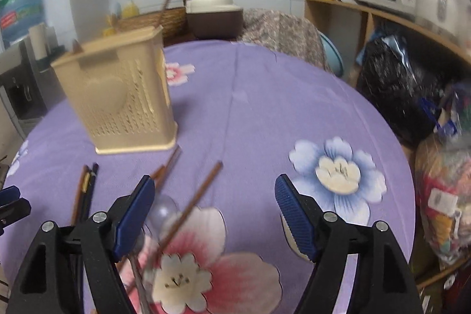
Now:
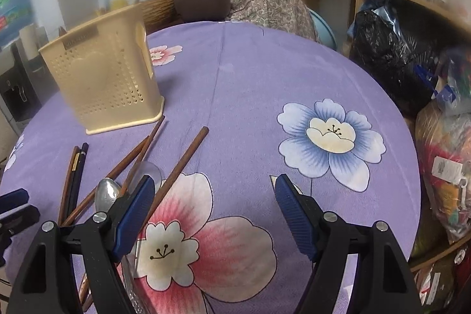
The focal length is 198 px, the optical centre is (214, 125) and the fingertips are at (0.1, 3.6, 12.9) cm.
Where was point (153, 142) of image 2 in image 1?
[167, 171]
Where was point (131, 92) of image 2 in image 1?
[146, 115]
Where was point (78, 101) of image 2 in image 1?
[91, 121]
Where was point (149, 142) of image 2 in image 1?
[163, 171]
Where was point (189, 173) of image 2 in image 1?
[203, 207]
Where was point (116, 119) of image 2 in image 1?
[128, 142]
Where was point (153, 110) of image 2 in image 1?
[167, 137]
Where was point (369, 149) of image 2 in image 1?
[371, 189]
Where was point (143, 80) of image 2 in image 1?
[159, 107]
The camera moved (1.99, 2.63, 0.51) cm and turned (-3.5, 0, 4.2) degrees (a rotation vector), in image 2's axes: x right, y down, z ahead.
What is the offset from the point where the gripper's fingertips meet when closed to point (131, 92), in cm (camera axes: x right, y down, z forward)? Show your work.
In image 1: (146, 115)
Lens distortion: too large to triangulate
Estimated depth ≈ 23.2 cm
Right of the camera ≈ -10.5 cm
Down from the camera ≈ -4.1 cm
Offset = (right, down, depth) - fingertips = (-10.5, -4.1, 23.2) - (0.1, 3.6, 12.9) = (-10.6, -7.7, 10.3) cm
Is that point where the fingertips would close? no
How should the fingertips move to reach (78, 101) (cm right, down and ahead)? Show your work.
In image 1: (91, 121)
Lens distortion: too large to triangulate
Estimated depth ≈ 22.6 cm
Right of the camera ≈ -18.8 cm
Down from the camera ≈ -3.3 cm
Offset = (right, down, depth) - fingertips = (-18.8, -3.3, 22.6) - (0.1, 3.6, 12.9) = (-18.9, -6.9, 9.7) cm
Is that point where the fingertips would close? no
